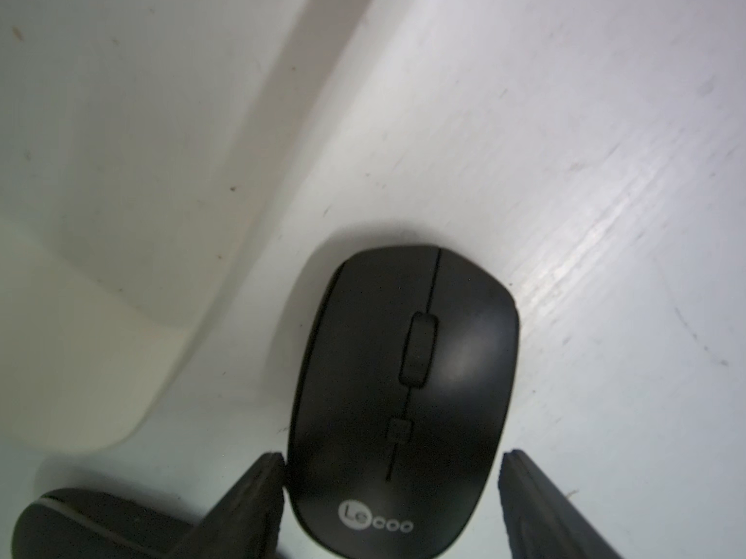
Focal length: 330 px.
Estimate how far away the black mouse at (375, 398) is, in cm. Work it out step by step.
Real size ≈ 5.6 cm
Endpoints: (299, 381), (502, 428)
Size in pixels = sqrt((502 - 299)^2 + (428 - 381)^2) = 208 px
Distance = focal length * real size / size in pixels = 330 * 5.6 / 208 = 8.9 cm
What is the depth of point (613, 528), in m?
0.123
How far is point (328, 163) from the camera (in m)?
0.091
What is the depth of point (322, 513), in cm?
8.7
